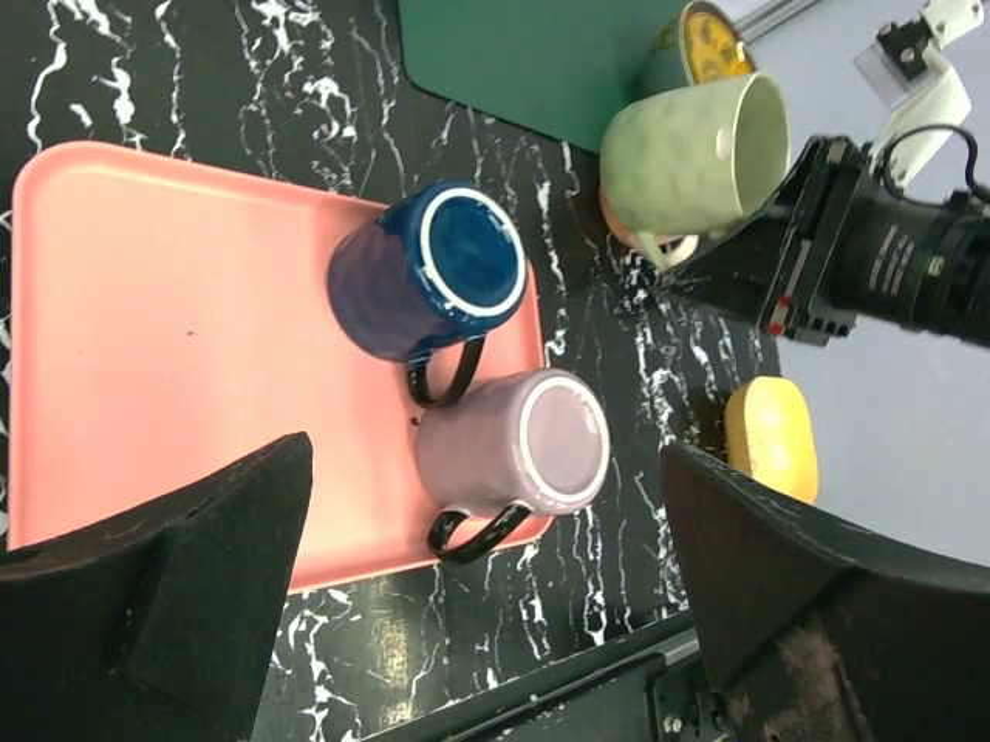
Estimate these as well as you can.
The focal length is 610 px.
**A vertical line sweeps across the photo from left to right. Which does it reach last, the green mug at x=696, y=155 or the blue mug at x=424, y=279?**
The green mug.

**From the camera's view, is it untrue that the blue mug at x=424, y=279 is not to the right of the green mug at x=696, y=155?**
No.

